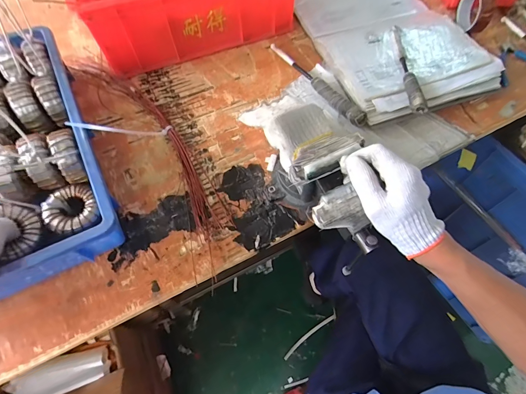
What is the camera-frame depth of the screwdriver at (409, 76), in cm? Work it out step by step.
Opposite edges: (393, 27), (422, 113)
Physical span parallel to the image plane ≈ 17.6 cm
Span in pixels = √((422 - 393)² + (113 - 27)²) = 91 px
Focal length ≈ 320 px
Distance = focal length · physical span / span in pixels = 320 · 17.6 / 91 = 61.9 cm
